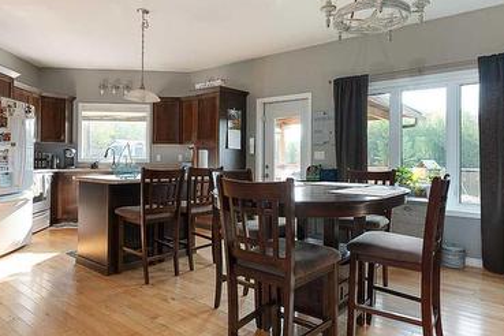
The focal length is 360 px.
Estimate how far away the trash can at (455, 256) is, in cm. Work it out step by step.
Edges: (454, 244), (454, 268)
Actual span ≈ 23.9 cm
Apparent span = 268 - 244 = 24 px
Depth = focal length × actual span / apparent span = 360 × 23.9 / 24 = 358.5 cm
